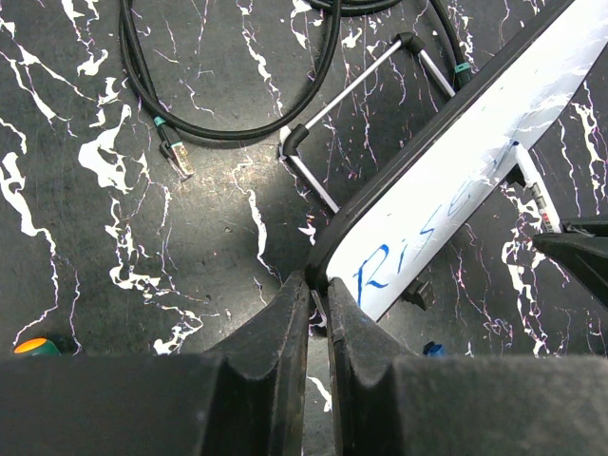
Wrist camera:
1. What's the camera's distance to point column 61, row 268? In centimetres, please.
26.7 cm
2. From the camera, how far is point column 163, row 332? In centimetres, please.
28.5 cm
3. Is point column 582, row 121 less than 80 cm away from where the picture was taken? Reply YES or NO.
YES
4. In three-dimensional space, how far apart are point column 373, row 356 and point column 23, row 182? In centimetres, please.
27.0 cm
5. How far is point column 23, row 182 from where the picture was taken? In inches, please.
10.3 in
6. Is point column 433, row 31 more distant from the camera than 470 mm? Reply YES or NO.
NO
